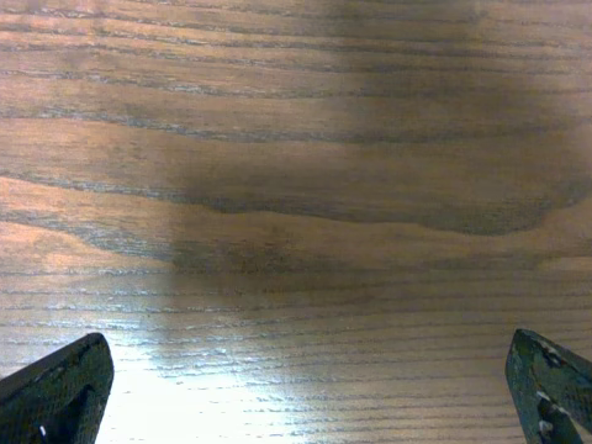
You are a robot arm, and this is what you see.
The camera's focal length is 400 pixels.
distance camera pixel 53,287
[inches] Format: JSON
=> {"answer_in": 5.4}
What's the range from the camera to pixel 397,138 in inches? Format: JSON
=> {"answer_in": 6.0}
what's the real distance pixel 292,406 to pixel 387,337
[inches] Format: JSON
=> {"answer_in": 1.6}
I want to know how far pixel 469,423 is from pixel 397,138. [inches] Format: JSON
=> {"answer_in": 4.3}
